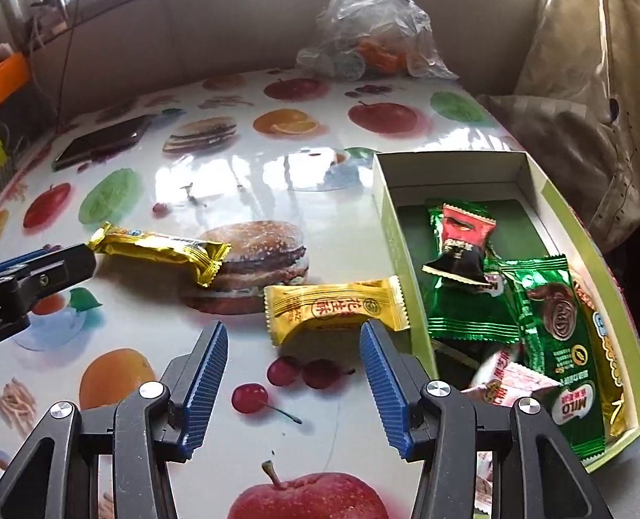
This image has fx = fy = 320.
> Is the whole open box @ column 397, row 222 out past 40 cm from the camera?
no
> Is the pink packet @ column 511, row 381 more than 26 cm from where the picture was taken?
no
> How far back from the small yellow packet @ column 334, row 310 is the gold bar @ column 159, row 251 along the optical axis in cm? Number only.
3.2
> I'm trying to tell which is farther from the camera, the red-and-black packet @ column 461, row 243 or the point at column 489, row 135.
point at column 489, row 135
